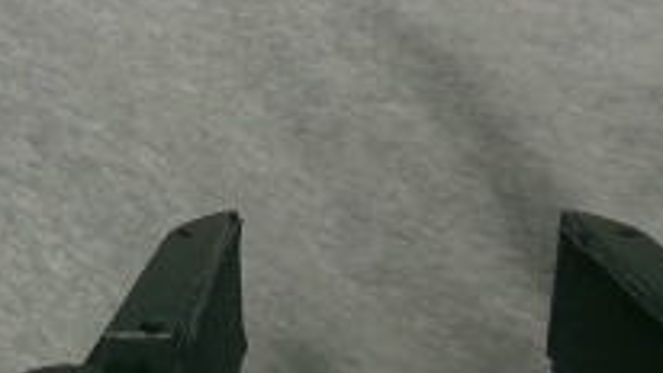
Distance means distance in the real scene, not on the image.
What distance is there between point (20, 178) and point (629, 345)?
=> 13.3 cm.
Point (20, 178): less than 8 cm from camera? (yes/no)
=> No.
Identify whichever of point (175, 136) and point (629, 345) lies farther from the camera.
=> Point (175, 136).
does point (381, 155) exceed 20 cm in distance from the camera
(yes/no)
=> No.
